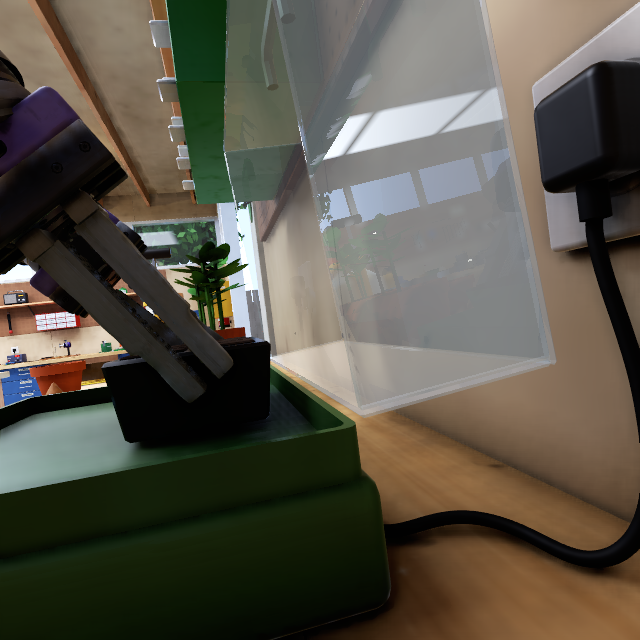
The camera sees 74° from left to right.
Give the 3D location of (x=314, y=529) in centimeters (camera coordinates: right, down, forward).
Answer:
(-0.2, 7.3, 15.0)

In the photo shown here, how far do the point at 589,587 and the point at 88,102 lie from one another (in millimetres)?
4001

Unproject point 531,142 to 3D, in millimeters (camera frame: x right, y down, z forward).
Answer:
(112, -94, 226)

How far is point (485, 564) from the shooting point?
17.8 cm

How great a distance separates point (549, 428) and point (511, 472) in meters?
0.045

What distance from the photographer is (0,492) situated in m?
0.134

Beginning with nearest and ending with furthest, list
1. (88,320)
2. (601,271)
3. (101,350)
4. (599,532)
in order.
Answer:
(601,271) → (599,532) → (101,350) → (88,320)

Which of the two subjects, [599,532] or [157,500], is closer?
[157,500]

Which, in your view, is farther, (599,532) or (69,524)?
(599,532)

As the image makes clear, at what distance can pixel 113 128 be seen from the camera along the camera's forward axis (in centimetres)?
396.3

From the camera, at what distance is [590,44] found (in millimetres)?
177

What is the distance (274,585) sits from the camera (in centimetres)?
14.6

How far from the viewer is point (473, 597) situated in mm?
160

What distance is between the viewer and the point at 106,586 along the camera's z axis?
0.134m

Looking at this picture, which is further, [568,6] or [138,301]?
[138,301]

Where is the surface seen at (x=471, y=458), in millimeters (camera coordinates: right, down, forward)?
(106, 97, 298)

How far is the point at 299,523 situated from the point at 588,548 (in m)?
0.127

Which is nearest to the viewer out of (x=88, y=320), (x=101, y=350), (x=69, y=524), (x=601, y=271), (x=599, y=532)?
(x=69, y=524)

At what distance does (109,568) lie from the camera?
13.4 cm

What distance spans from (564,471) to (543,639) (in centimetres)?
11.5

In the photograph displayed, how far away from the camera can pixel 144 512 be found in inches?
5.58

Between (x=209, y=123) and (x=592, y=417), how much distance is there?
0.541m

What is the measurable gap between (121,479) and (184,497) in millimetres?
21
